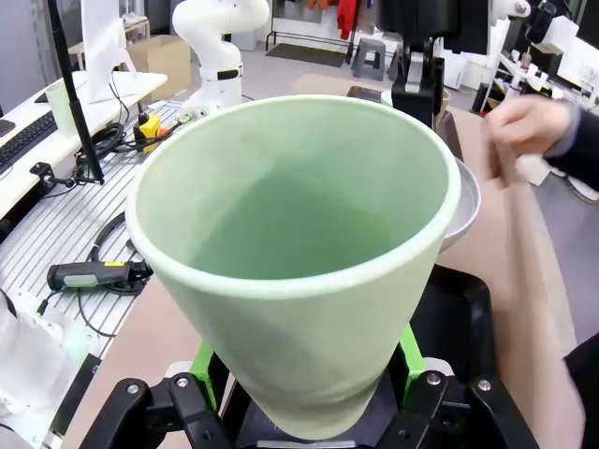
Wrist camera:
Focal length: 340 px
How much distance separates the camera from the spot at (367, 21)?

From where the picture was taken, the spot at (367, 21) is about 352.7 centimetres away.

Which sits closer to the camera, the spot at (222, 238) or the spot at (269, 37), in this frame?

Between the spot at (269, 37) and the spot at (222, 238), the nearer to the camera turns out to be the spot at (222, 238).

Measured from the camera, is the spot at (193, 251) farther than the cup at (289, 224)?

no

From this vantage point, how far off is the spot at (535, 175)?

The distance between the lens and the spot at (535, 175) is 234.4 centimetres.

